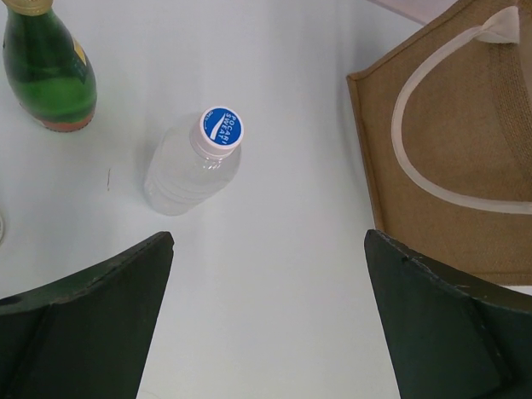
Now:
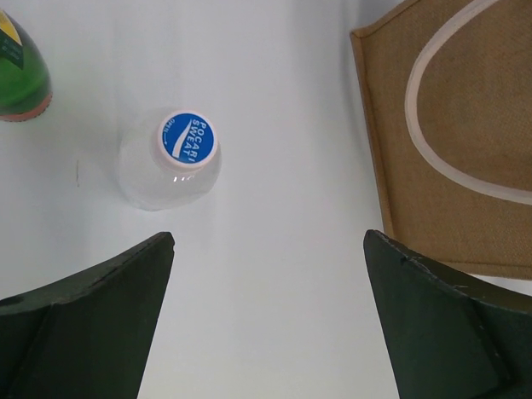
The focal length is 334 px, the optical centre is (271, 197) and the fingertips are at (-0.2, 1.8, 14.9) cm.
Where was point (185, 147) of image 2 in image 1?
[220, 132]
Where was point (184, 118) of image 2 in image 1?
[220, 111]
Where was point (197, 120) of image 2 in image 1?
[229, 114]
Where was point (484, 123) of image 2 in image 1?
[458, 144]
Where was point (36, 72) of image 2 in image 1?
[90, 90]
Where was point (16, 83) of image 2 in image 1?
[74, 96]
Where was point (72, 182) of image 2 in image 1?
[104, 186]
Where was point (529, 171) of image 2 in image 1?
[498, 184]
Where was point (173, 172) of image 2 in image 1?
[207, 155]
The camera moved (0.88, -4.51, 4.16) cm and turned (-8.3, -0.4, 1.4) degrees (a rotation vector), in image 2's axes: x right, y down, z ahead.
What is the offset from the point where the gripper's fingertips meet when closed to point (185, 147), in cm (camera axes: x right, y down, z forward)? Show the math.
Match in image 1: (220, 132)
Lens distortion: small
Corrected for the turn = (220, 132) rotated by (8.3, 0.4, -1.4) degrees = (218, 81)
Shift in y = 81 - 147 = -66 px
Pixels from centre = 81 - 197 = -116 px
Depth = (focal length * move down - pixels from centre * move ahead) / shift = (334 * (-4.51) - (-116) * 4.16) / (-66) = (-1506.34 - (-482.56)) / (-66) = -1023.78 / (-66) = 15.5 cm
Right of the camera = (x - centre x) * depth / focal length = (185 - 271) * 15.5 / 334 = -4.0 cm
Down from the camera = (y - centre y) * depth / focal length = (147 - 197) * 15.5 / 334 = -2.3 cm
Offset = (right, down, depth) - fingertips = (-4.0, -2.3, 15.5) - (-0.2, 1.8, 14.9) = (-3.8, -4.1, 0.6) cm
Between the fingers? no
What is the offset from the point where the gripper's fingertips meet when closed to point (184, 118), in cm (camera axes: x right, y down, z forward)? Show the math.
Match in image 1: (220, 111)
Lens distortion: small
Corrected for the turn = (220, 111) rotated by (8.3, 0.4, -1.4) degrees = (217, 58)
Shift in y = 58 - 118 = -60 px
Pixels from centre = 58 - 197 = -139 px
Depth = (focal length * move down - pixels from centre * move ahead) / shift = (334 * (-4.51) - (-139) * 4.16) / (-60) = (-1506.34 - (-578.24)) / (-60) = -928.1 / (-60) = 15.5 cm
Right of the camera = (x - centre x) * depth / focal length = (184 - 271) * 15.5 / 334 = -4.0 cm
Down from the camera = (y - centre y) * depth / focal length = (118 - 197) * 15.5 / 334 = -3.7 cm
Offset = (right, down, depth) - fingertips = (-4.0, -3.7, 15.5) - (-0.2, 1.8, 14.9) = (-3.8, -5.5, 0.6) cm
Between the fingers? no
